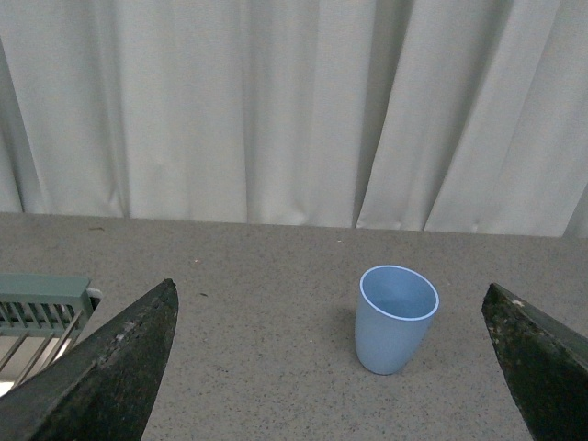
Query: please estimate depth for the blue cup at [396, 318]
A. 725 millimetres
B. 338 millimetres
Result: B.
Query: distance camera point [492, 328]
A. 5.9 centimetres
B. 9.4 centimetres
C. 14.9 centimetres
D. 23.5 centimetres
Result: B.
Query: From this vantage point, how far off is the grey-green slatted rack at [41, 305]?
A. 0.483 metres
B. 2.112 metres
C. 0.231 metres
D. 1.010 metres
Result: A.
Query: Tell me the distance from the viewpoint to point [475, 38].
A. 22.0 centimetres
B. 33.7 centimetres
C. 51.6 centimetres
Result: C.
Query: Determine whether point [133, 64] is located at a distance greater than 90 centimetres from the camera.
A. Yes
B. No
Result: B.
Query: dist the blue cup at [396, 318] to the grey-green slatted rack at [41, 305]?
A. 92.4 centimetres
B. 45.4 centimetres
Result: B.
